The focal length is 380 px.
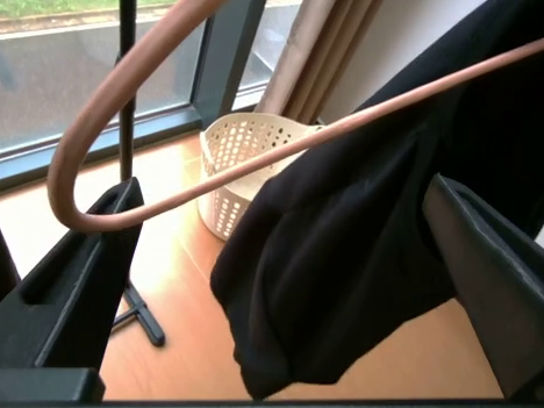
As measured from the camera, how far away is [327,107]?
1.515 meters

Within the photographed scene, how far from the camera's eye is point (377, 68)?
129.1cm

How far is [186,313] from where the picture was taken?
99.8cm

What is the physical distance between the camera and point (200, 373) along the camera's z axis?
925mm

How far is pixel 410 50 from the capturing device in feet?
3.882

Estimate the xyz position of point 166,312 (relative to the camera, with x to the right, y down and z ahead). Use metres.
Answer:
(-0.277, 0.285, 0.979)

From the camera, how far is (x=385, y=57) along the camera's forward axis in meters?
1.256

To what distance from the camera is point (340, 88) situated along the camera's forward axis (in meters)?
1.434

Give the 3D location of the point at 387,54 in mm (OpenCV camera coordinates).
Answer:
(378, -493, 1243)

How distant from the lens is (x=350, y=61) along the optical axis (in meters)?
1.342

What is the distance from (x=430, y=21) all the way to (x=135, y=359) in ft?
4.013

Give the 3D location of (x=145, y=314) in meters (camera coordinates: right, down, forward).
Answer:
(-0.319, 0.279, 0.937)

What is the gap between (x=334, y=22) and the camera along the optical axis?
1077 millimetres
